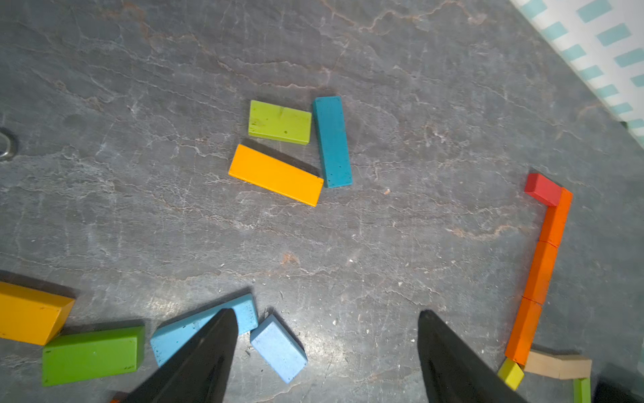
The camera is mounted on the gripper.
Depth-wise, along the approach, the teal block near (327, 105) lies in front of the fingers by 0.192 m.
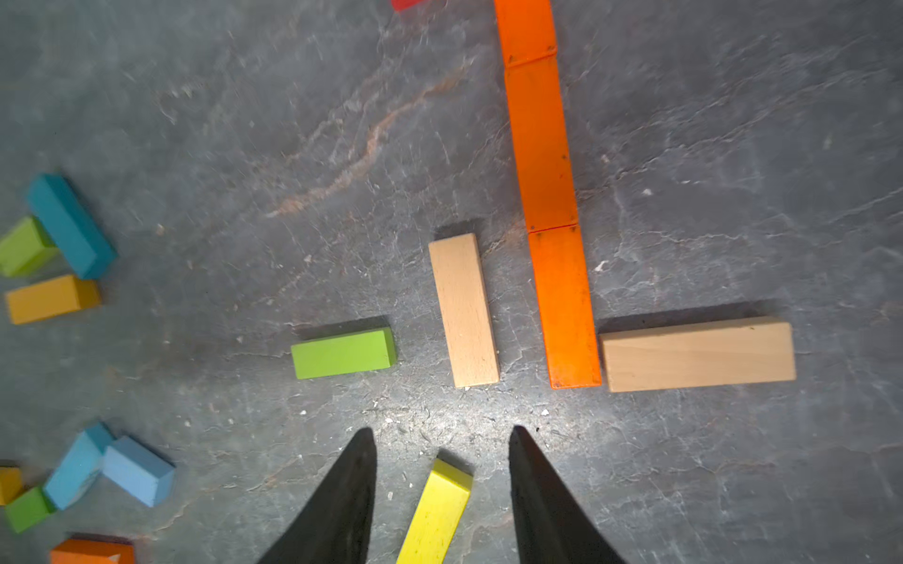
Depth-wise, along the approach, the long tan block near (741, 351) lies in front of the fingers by 0.075 m.
